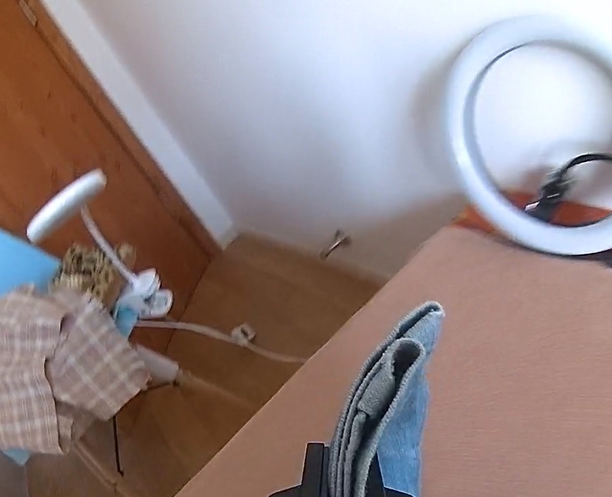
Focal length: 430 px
Is it the case that the surface at column 54, row 183 lies farther from the camera than the surface at column 385, row 243?
Answer: Yes.
Is it the case that the surface at column 235, row 81 lies farther from the camera than the surface at column 263, row 262?
Answer: No.
Is it the case that the surface at column 179, row 484 lies farther from the camera than the surface at column 241, row 320?
Answer: No.
How much distance lies between the surface at column 235, row 81 and the surface at column 241, row 320, point to point? Report lengths in cm. Digits only.
Answer: 70.3
Calculate the distance from the surface at column 263, row 262 to the surface at column 54, row 183. Report lengths in cm. Digits only.
Answer: 73.8
I need to know if the surface at column 229, row 231 is closer than 420 centimeters to the camera.
Answer: Yes.
How far does the surface at column 385, row 243 sit from the surface at column 179, row 484? Report lengths in cm. Digits only.
Answer: 74.3
